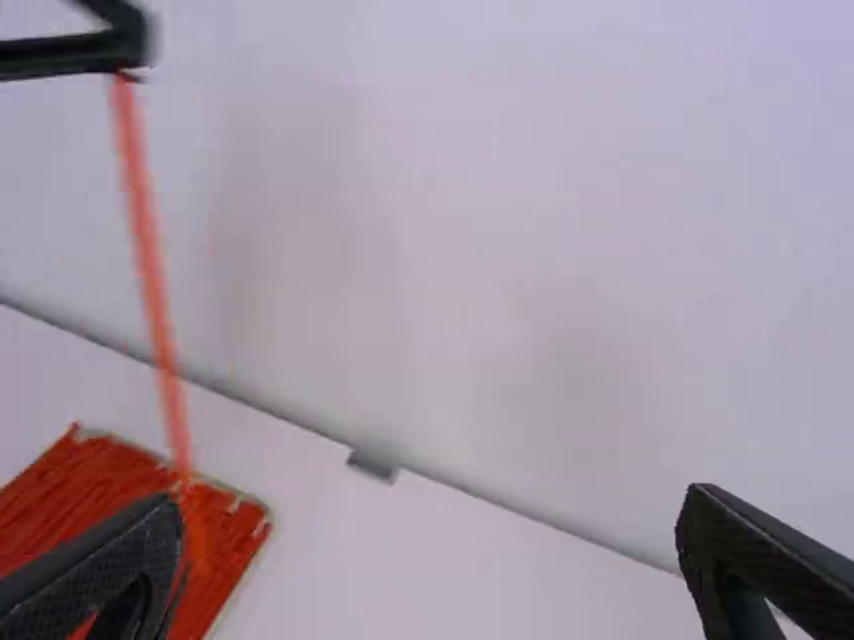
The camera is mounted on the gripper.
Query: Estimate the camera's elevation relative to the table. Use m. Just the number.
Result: 0.541
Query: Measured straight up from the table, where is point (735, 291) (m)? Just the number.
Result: 0.367
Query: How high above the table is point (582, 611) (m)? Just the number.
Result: 0.000
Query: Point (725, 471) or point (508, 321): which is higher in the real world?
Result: point (508, 321)
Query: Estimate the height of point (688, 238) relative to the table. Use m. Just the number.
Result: 0.398
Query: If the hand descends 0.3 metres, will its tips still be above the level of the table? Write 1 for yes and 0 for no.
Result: 1
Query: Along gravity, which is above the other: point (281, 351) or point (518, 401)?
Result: point (518, 401)
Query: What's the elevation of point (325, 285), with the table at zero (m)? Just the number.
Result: 0.211
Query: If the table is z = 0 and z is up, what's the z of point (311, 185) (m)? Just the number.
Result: 0.320
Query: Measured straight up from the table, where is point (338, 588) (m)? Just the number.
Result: 0.000
